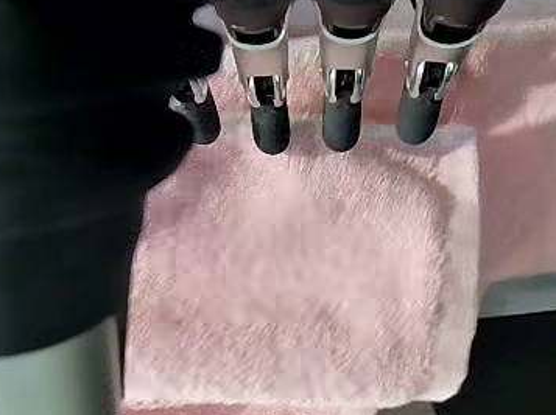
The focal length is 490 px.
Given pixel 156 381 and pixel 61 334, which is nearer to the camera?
pixel 61 334

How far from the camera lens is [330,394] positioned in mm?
198

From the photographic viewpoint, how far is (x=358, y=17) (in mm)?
115

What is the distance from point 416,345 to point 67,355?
15.8 centimetres

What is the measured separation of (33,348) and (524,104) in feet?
0.84

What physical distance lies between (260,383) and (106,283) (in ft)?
0.46

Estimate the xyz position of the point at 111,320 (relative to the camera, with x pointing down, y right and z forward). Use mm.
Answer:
(18, -26, 76)

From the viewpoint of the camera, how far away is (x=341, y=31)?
132 millimetres

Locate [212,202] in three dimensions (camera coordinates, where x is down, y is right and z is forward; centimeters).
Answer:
(-0.2, -2.6, 19.7)

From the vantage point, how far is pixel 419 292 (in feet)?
0.67

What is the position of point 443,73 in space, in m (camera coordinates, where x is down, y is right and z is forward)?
(-0.037, 0.046, 0.139)

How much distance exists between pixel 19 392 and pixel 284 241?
13.5 cm

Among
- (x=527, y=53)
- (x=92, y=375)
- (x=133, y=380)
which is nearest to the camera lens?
(x=92, y=375)

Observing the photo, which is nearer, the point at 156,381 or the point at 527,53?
the point at 156,381

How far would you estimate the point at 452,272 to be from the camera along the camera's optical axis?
20.4 cm

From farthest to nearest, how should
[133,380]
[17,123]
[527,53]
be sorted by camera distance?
[527,53] → [133,380] → [17,123]

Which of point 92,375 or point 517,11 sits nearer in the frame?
point 92,375

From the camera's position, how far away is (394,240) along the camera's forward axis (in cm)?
19.9

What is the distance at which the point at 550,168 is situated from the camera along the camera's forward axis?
0.27 metres

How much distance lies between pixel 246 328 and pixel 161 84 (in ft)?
0.48

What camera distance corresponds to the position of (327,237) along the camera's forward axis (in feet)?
0.66

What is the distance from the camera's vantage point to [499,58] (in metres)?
0.23

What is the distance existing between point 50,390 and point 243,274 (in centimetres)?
12.7
